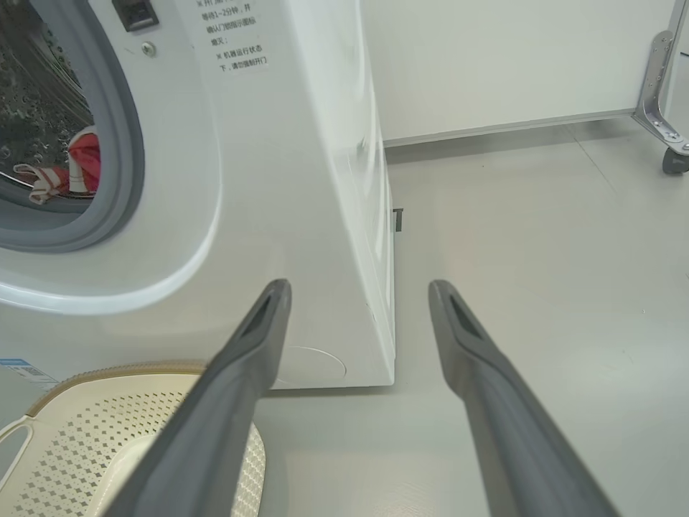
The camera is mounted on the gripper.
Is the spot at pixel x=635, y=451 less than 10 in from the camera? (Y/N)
N
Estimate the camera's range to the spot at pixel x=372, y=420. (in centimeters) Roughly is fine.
44 cm
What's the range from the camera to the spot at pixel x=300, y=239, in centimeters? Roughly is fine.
28 cm
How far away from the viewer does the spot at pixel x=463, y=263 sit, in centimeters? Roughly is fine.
60 cm
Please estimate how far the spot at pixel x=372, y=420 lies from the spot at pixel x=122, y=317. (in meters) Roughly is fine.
0.31 m
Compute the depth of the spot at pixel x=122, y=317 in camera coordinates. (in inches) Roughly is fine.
14 in
